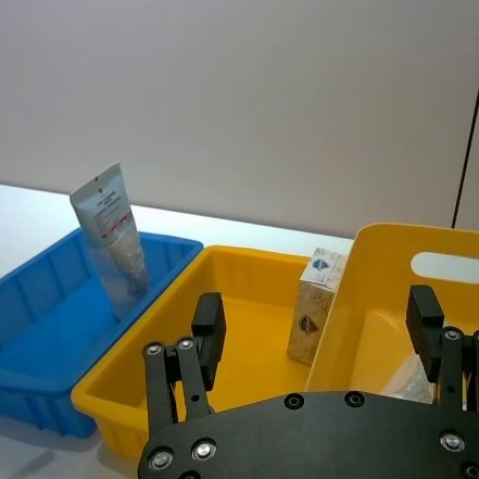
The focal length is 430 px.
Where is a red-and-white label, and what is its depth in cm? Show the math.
Pixel: (112, 225)
Endpoints: (90, 249), (139, 235)
Apparent span = √((139 − 90)² + (249 − 235)²) = 51 px
Real span ≈ 5.2 cm
Distance from the camera = focal length × real span / apparent span = 430 × 5.2 / 51 = 43.8 cm
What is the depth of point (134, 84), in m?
0.644
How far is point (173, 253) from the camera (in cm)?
50.5
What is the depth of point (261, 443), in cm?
11.0
